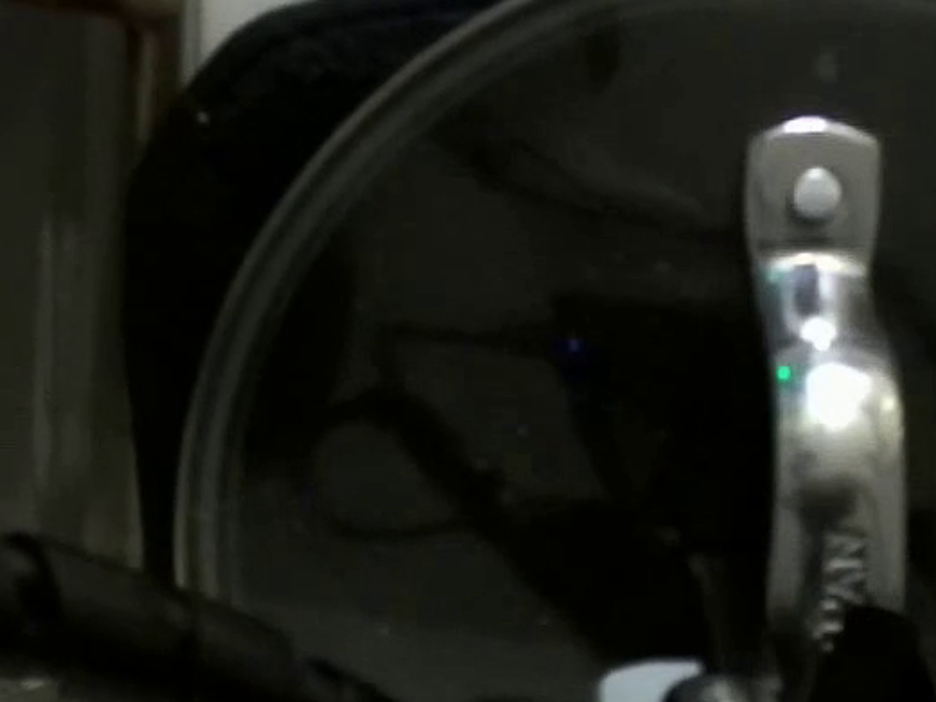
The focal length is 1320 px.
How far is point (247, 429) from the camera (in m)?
0.20
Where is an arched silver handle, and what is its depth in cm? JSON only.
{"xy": [841, 417], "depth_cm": 16.4}
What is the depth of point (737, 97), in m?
0.18
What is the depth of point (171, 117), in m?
0.19
